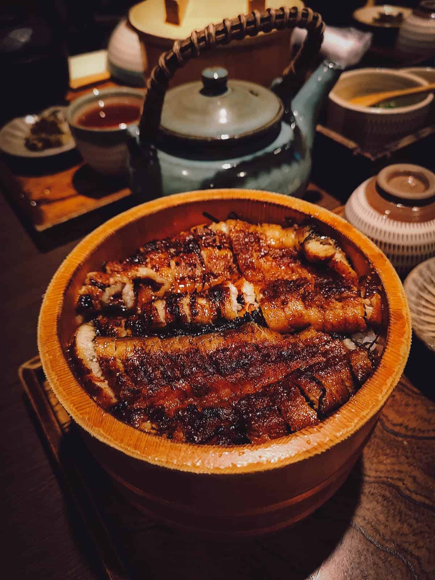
(1) Does the width of the teapot @ (230, 116) exceed 10cm?
Solution: Yep
(2) Which one is physically bigger: the bamboo handle wrapping @ (226, 37), or the teapot lid @ (219, 108)?
Solution: The bamboo handle wrapping
(3) Between the teapot @ (230, 116) and the teapot lid @ (219, 108), what's the distance?
Solution: 1.0cm
